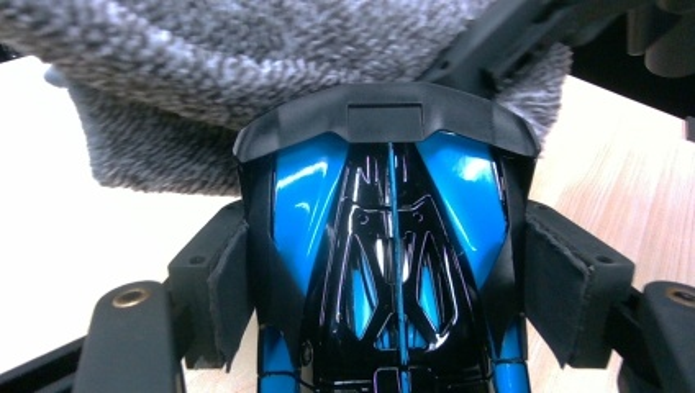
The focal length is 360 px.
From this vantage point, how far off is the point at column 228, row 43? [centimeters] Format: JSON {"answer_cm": 8.4}
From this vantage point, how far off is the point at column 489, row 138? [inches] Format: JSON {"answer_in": 3.1}
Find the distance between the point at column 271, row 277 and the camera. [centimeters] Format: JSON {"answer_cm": 7.4}
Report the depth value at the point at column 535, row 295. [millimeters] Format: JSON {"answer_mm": 73}
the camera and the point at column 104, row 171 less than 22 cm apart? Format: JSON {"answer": true}
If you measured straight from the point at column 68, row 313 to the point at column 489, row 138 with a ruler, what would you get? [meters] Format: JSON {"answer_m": 0.209}
